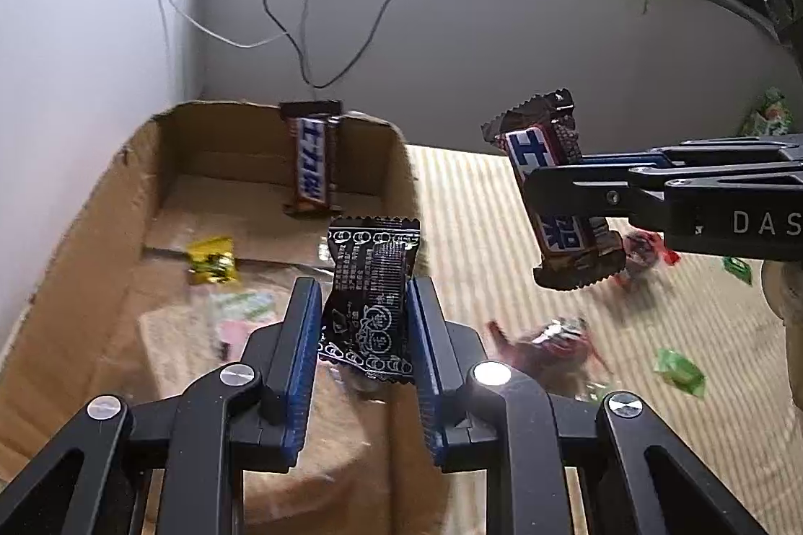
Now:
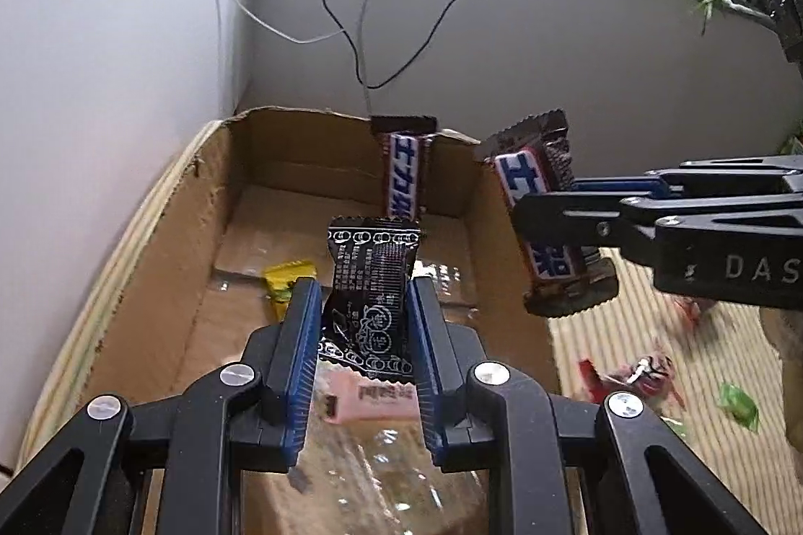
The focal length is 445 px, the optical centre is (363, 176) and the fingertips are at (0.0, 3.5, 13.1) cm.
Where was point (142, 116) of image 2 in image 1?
[90, 120]
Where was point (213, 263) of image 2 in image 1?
[144, 242]
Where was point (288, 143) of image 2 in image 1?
[212, 133]
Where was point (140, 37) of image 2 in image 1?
[84, 50]
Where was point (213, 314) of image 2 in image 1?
[144, 286]
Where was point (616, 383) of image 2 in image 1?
[525, 344]
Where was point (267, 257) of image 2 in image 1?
[193, 235]
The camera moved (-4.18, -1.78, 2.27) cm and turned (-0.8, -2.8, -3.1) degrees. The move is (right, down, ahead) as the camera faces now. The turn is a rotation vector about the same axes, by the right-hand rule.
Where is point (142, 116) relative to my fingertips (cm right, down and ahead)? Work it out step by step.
In image 1: (90, 120)
Lens distortion: too large to triangulate
Estimated depth: about 30.8 cm
Right of the camera: about -16.9 cm
Down from the camera: about -4.6 cm
Offset = (right, down, depth) - fingertips = (-16.9, -4.6, 30.8) - (0.0, 3.5, 13.1) = (-16.9, -8.1, 17.7) cm
Between the fingers? no
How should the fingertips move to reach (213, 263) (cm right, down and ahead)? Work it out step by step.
In image 1: (144, 242)
Lens distortion: too large to triangulate
Estimated depth: about 23.6 cm
Right of the camera: about -8.4 cm
Down from the camera: about 4.9 cm
Offset = (right, down, depth) - fingertips = (-8.4, 4.9, 23.6) - (0.0, 3.5, 13.1) = (-8.4, 1.4, 10.5) cm
Between the fingers? no
